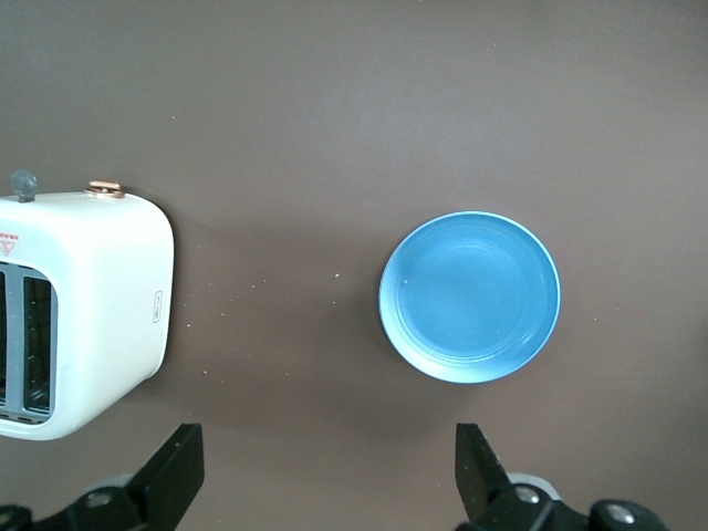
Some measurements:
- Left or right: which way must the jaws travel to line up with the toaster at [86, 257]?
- left
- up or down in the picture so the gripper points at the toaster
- up
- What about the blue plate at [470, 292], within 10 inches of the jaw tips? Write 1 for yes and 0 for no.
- 0
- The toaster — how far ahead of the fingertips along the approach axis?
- ~8.0 inches
